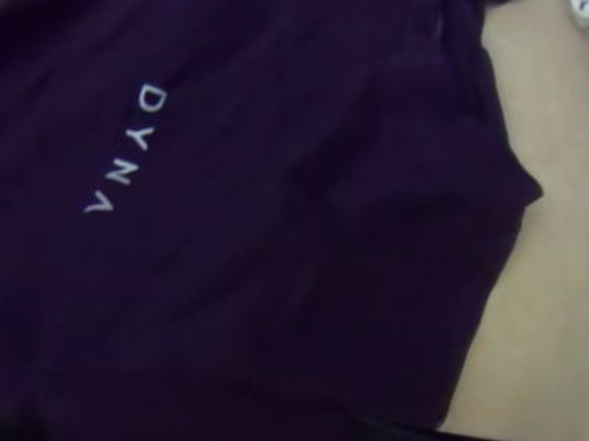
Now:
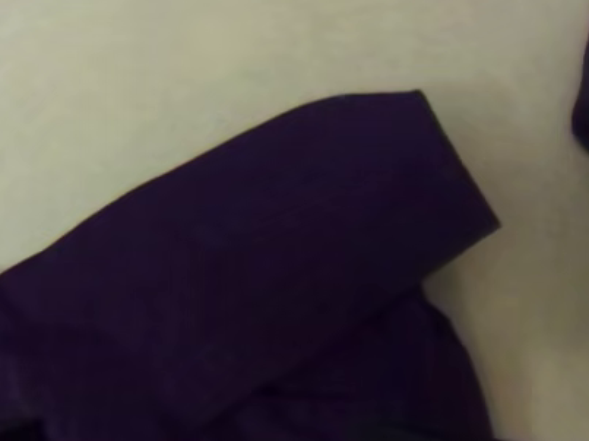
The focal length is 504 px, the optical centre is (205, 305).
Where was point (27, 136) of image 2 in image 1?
out of view
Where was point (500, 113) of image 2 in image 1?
out of view
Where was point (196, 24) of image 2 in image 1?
out of view
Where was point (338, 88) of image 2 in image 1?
out of view
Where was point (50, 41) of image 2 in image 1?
out of view
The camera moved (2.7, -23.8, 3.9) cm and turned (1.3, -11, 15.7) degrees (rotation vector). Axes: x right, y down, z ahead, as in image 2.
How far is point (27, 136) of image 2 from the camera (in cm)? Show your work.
Match in image 1: out of view, so can't triangulate
Depth ≈ 21.3 cm
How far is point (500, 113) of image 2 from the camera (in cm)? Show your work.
Match in image 1: out of view, so can't triangulate
Depth ≈ 16.0 cm
